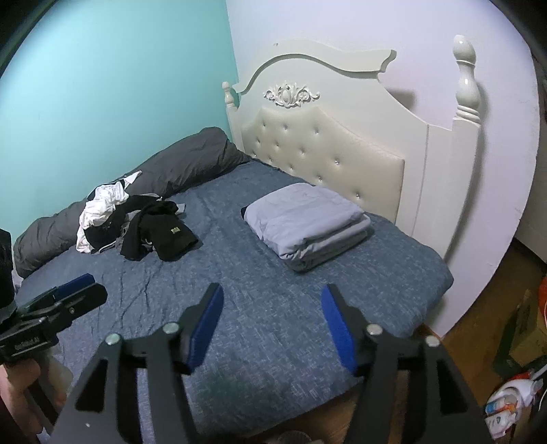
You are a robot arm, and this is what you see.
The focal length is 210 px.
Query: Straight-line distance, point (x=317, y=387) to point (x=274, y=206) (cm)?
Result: 48.7 cm.
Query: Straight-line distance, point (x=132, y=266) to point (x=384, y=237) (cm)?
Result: 83.0 cm.
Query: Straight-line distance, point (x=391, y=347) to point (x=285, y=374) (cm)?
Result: 31.4 cm.
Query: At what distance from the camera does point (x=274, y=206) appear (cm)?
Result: 61.8 cm.
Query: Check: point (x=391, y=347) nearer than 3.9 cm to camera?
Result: Nope.
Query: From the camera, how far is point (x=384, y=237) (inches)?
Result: 20.5 in.
